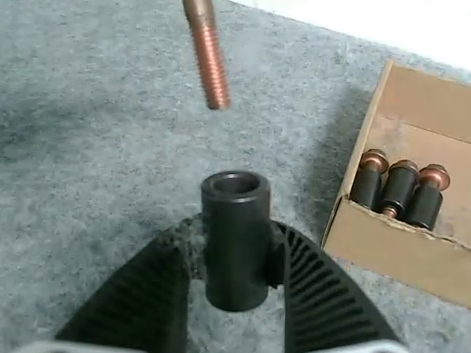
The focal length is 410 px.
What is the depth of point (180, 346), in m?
0.089
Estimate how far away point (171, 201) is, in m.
0.248
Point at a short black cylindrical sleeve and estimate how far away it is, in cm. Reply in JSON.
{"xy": [235, 203], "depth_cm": 10.0}
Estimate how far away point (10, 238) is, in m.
0.215
